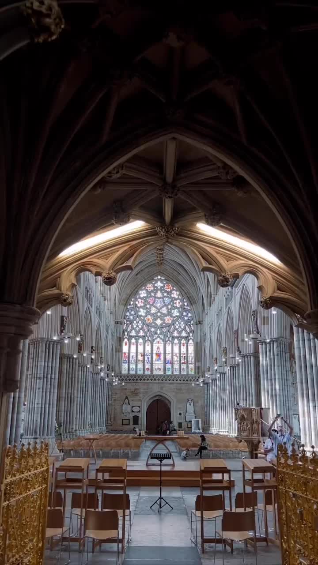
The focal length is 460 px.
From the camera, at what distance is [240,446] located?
67.5ft

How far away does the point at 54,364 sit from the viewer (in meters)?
18.5

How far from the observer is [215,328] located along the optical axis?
33500 millimetres

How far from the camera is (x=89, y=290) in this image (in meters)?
27.1

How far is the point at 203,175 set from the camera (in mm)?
8344

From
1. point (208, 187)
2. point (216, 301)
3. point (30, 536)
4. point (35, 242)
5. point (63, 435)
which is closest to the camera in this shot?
point (30, 536)

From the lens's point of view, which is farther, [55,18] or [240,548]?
[240,548]

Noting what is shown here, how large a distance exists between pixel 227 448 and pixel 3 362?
51.9 ft

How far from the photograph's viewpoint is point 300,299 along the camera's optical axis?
10.2 meters

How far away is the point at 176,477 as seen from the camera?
43.0ft

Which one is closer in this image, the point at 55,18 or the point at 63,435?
the point at 55,18

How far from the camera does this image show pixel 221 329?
30844 millimetres

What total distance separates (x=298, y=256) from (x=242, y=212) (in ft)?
7.45

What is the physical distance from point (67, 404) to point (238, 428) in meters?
9.93

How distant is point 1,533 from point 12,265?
3378 millimetres

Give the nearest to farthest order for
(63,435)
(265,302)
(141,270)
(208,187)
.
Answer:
(208,187) → (265,302) → (63,435) → (141,270)

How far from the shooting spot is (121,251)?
1134cm

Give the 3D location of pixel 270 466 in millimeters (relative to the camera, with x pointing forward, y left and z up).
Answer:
(7688, -1871, -3099)

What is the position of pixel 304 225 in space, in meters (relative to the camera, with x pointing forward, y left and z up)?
(7.08, -2.25, 0.89)

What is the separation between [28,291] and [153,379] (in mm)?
35622

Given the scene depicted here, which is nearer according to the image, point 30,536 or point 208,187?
point 30,536

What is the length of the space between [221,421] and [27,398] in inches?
707

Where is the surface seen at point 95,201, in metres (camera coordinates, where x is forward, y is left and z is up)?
(9.09, 1.27, 1.60)
